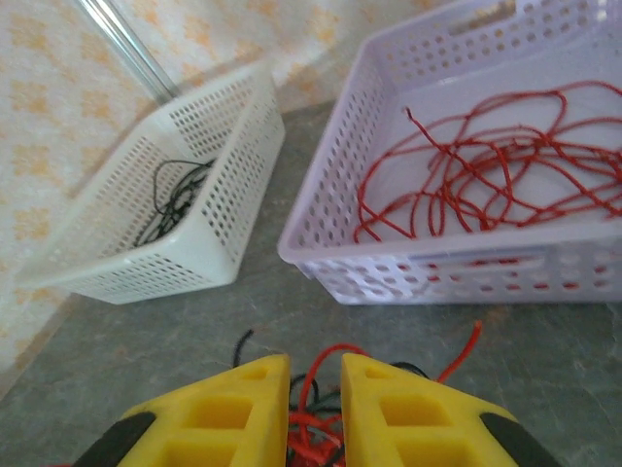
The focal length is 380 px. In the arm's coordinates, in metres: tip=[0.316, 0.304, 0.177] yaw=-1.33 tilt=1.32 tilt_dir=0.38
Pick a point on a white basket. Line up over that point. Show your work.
White basket: at (130, 276)
Where the gripper would land: below the picture
Offset right in the picture ≈ -0.256 m
Offset up in the picture ≈ 0.201 m
Picture right, in the arm's axes = (cos(yaw), sin(yaw)) = (cos(-1.33), sin(-1.33)) = (0.238, -0.971)
Picture up, in the arm's axes = (-sin(yaw), cos(yaw)) = (0.971, 0.238)
Move = offset right · picture right + offset up · picture up = -0.256 · (0.238, -0.971) + 0.201 · (0.971, 0.238) = (0.134, 0.296) m
New position = tip + move = (0.316, 0.304) + (0.134, 0.296) = (0.450, 0.600) m
Distance to move = √(0.134² + 0.296²) = 0.325 m
Lined up to begin with (within 0.02 m)? 0.325 ≥ 0.02, so no
